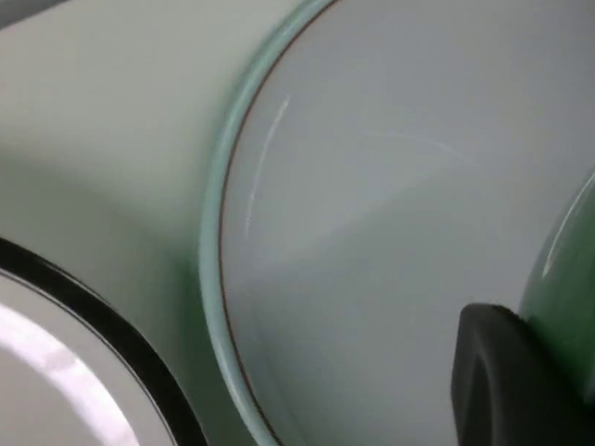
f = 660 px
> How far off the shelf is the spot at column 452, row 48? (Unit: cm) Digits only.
0.0
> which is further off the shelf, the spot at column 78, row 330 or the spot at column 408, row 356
spot at column 78, row 330
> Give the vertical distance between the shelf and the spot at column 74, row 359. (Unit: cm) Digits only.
1.7
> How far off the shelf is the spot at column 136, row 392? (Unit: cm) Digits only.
2.1
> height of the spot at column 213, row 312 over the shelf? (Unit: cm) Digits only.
1.6
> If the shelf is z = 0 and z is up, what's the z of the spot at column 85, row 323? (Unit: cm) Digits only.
2.3
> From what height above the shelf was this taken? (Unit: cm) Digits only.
19.7
